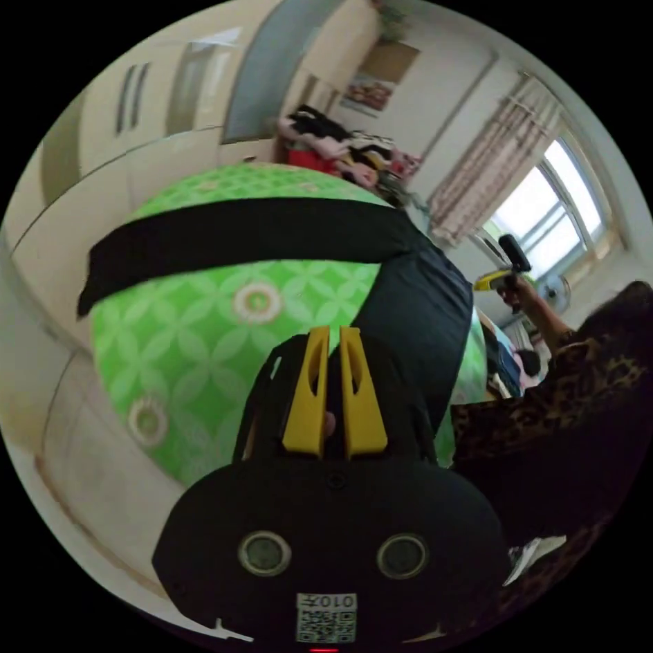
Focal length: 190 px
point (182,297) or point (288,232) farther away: point (288,232)
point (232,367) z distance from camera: 23 cm
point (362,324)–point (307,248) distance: 20 cm
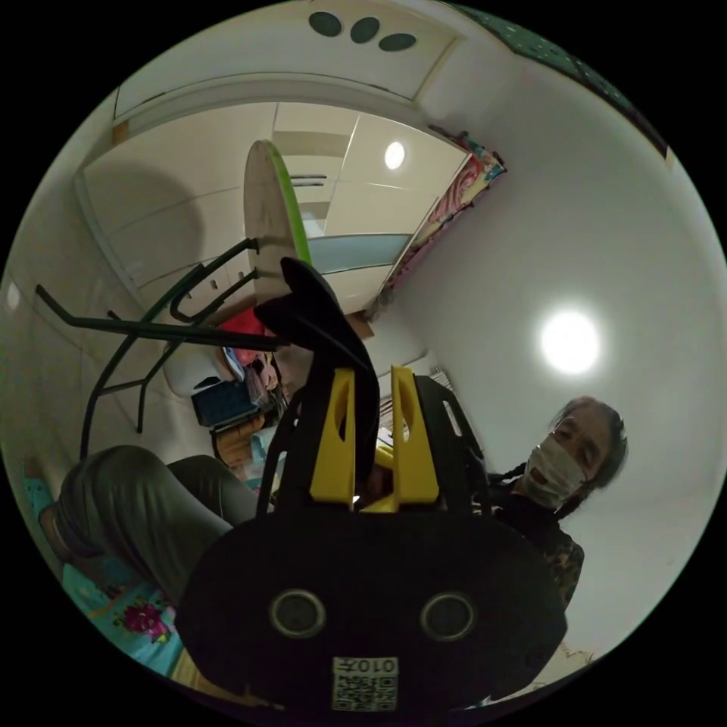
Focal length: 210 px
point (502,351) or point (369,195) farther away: point (502,351)
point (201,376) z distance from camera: 128 cm
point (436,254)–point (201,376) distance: 268 cm
